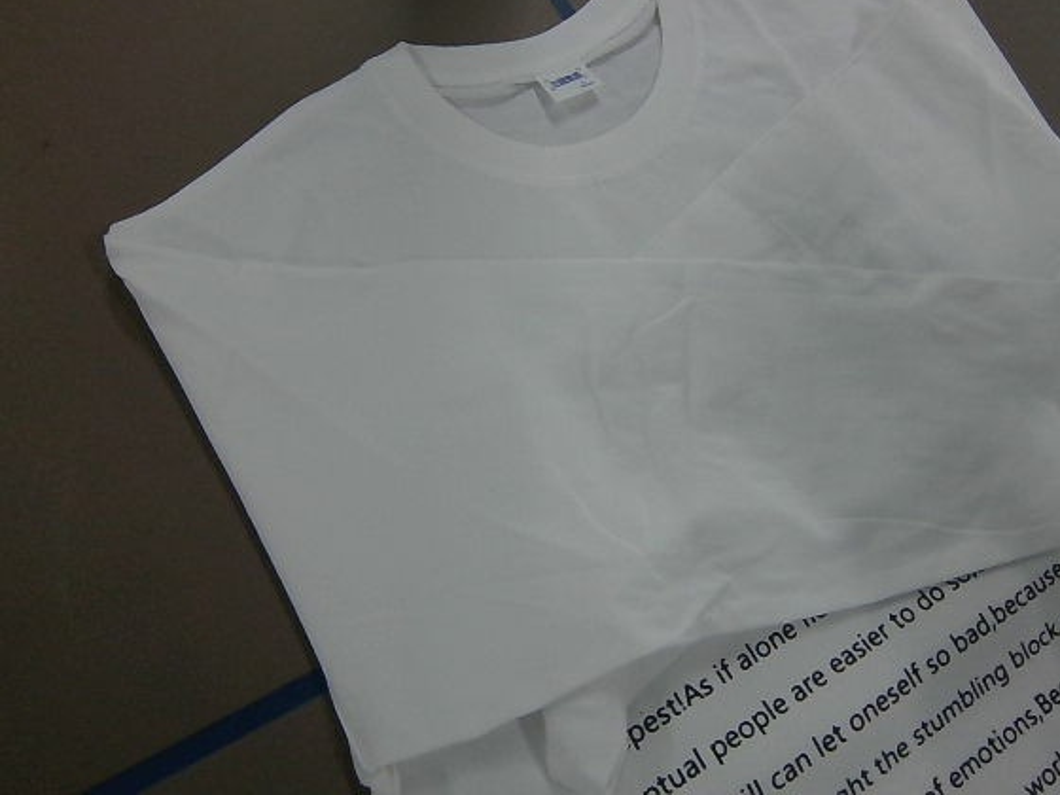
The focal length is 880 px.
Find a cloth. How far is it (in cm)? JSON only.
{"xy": [729, 339], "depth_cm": 44.0}
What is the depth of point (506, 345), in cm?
41.9
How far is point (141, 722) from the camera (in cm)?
33.3
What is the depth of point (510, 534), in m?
0.38
